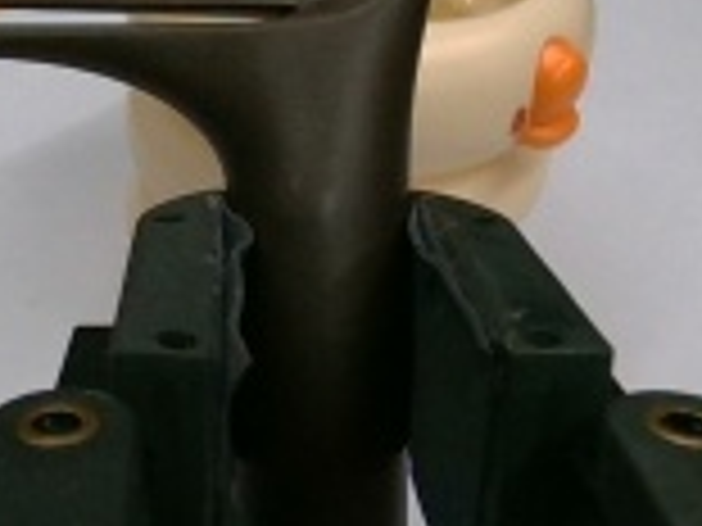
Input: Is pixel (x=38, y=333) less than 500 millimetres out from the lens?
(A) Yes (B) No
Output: (A)
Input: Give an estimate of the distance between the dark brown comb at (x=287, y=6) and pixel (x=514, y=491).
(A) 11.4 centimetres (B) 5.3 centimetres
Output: (B)
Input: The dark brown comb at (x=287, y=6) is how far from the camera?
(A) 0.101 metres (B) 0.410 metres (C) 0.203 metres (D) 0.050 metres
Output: (A)
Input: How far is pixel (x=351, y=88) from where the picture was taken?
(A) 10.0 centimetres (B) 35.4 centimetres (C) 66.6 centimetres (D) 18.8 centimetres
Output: (A)
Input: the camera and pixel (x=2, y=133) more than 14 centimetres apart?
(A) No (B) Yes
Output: (B)
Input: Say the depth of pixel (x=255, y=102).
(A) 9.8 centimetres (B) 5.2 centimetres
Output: (A)
